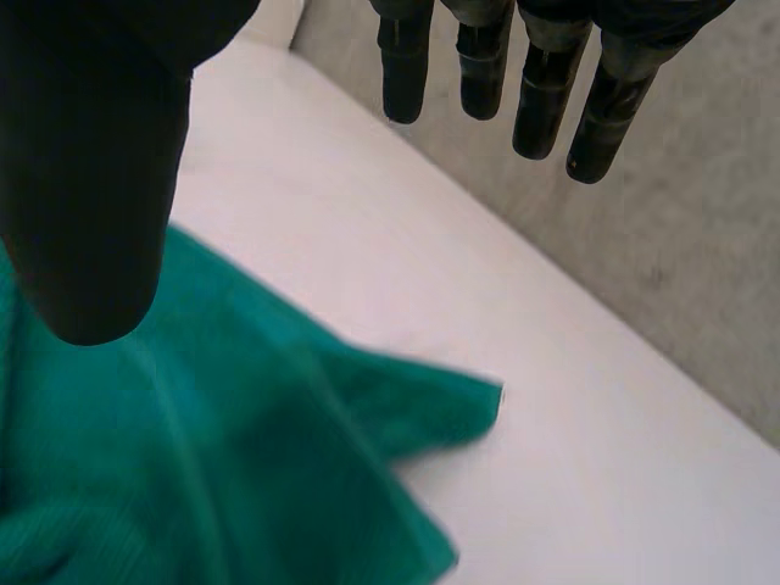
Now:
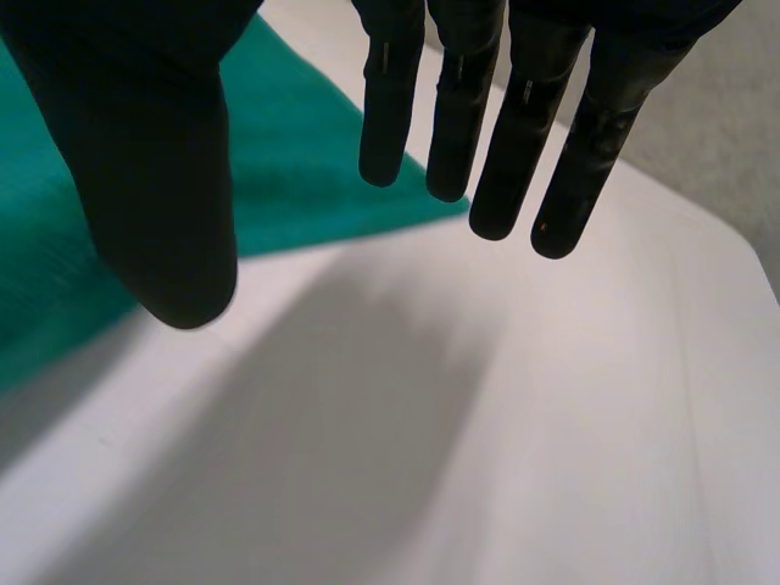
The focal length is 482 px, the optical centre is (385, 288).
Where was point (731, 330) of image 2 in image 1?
out of view
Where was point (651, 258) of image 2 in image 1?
out of view
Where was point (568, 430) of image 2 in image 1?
out of view
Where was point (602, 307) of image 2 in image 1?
out of view
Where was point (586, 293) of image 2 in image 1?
out of view
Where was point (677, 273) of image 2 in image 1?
out of view
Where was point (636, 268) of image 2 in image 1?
out of view
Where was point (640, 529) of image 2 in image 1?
out of view
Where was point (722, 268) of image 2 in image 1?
out of view
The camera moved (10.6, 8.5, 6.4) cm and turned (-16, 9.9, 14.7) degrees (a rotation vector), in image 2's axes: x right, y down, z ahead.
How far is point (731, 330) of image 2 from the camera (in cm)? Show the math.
Same point in image 1: out of view, so can't triangulate
Depth ≈ 37.9 cm
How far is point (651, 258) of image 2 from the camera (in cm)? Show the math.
Same point in image 1: out of view, so can't triangulate
Depth ≈ 41.2 cm
